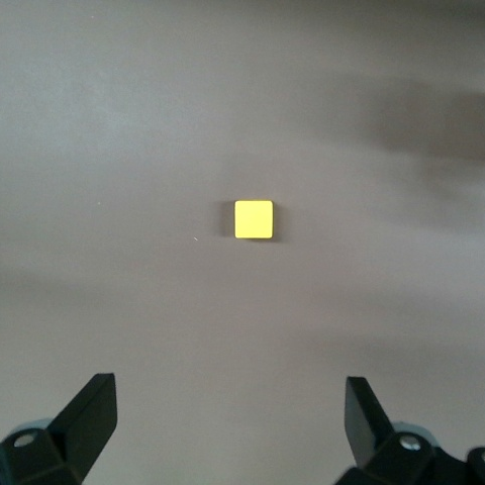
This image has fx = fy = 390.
Input: Does pointing the jaws straight at the yellow block require an upward or a downward shift in the gripper camera image? Format: JSON
Output: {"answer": "up"}
Input: the depth at the yellow block? Give it in m. Format: JSON
Output: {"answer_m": 0.51}
